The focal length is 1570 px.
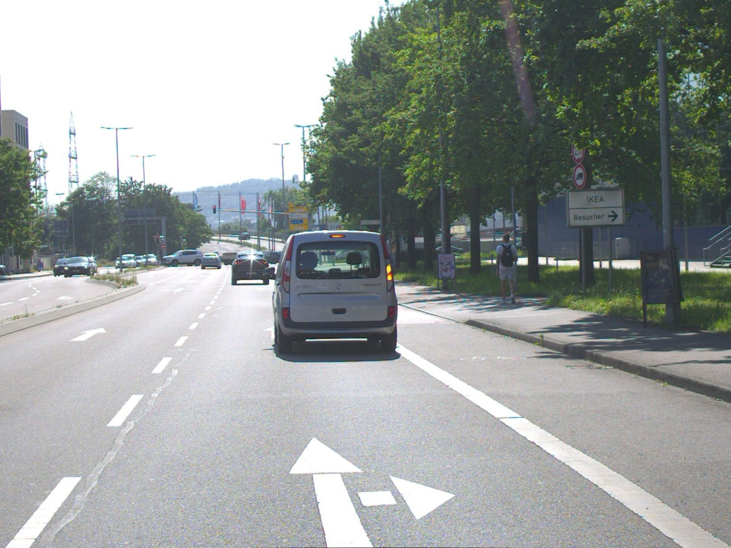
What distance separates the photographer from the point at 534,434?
489 inches

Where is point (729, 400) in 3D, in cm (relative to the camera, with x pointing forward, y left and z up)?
(1506, -351, -122)

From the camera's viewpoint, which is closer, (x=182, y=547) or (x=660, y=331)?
(x=182, y=547)

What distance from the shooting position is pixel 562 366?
19665mm

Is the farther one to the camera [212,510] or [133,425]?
[133,425]

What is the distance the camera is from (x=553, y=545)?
7833 millimetres

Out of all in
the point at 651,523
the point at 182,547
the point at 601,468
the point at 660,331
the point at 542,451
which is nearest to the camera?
the point at 182,547

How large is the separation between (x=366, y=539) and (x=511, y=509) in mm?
1175

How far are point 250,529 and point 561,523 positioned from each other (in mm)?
1668

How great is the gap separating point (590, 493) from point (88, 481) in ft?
10.6

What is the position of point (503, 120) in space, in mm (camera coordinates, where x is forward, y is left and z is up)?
(52283, -4615, 5114)

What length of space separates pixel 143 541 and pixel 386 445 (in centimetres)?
393

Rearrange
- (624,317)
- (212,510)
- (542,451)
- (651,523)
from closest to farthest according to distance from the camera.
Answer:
1. (651,523)
2. (212,510)
3. (542,451)
4. (624,317)

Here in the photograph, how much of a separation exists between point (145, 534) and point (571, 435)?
15.9 feet

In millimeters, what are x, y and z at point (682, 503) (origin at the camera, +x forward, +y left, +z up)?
(9042, -1835, -1316)

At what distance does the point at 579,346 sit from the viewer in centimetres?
2235

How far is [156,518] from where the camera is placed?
8.83 meters

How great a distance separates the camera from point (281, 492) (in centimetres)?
965

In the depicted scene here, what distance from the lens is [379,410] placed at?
14595mm

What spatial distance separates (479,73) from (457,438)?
39491 mm

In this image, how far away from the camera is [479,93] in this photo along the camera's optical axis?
4939cm

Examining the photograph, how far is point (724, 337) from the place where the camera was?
73.2 feet

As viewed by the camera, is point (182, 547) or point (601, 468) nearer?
point (182, 547)
